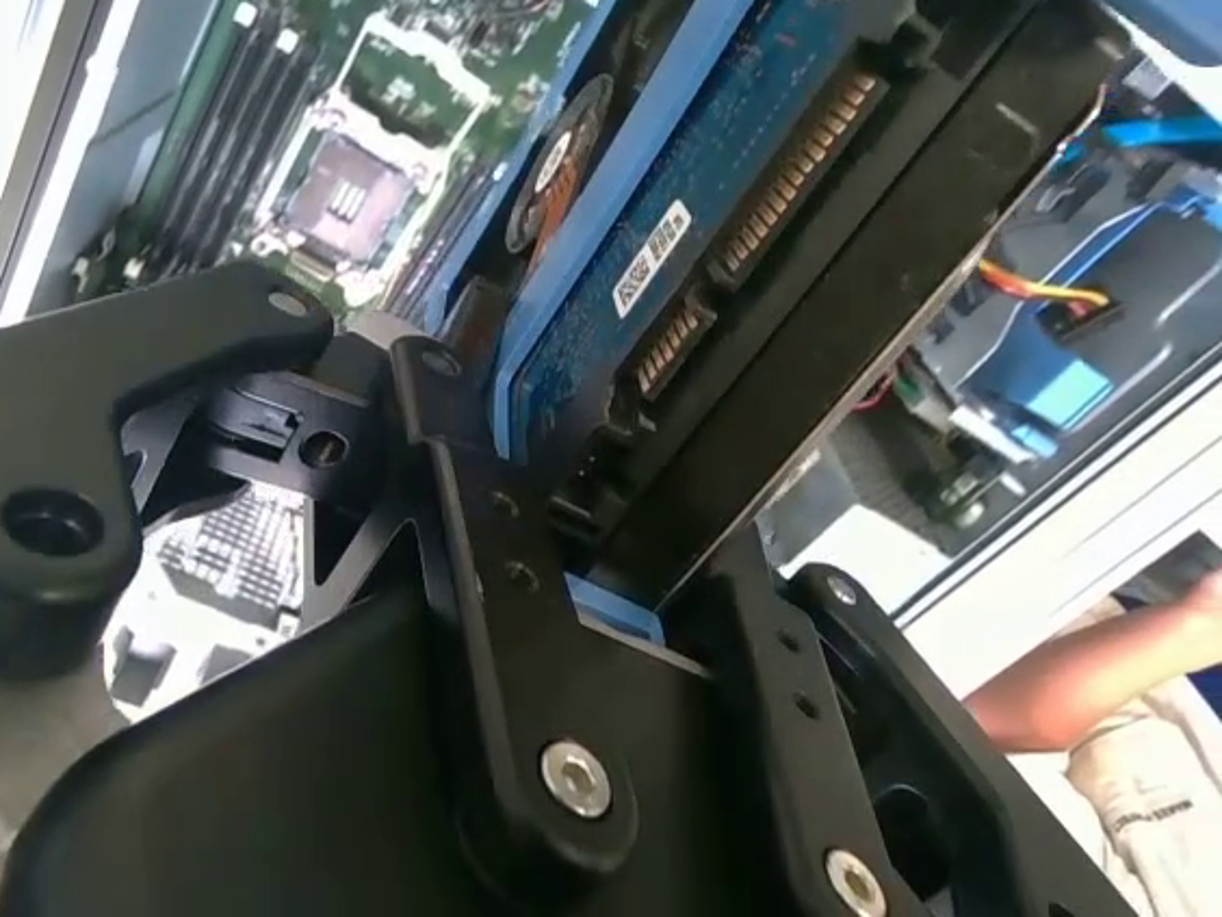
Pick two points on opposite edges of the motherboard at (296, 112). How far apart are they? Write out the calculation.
True size ≈ 13.8 cm
Edge pixels: (195, 60), (453, 192)
Size in the image = sqrt((453 - 195)^2 + (192 - 60)^2) = 290 px
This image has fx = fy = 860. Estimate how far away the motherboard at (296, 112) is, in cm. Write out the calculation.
Distance = focal length * true size / size in the image = 860 * 13.8 / 290 = 40.9 cm
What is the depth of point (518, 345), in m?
0.12
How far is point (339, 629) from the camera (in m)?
0.07
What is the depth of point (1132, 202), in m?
0.31
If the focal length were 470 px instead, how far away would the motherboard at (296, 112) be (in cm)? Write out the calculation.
Distance = focal length * true size / size in the image = 470 * 13.8 / 290 = 22.4 cm
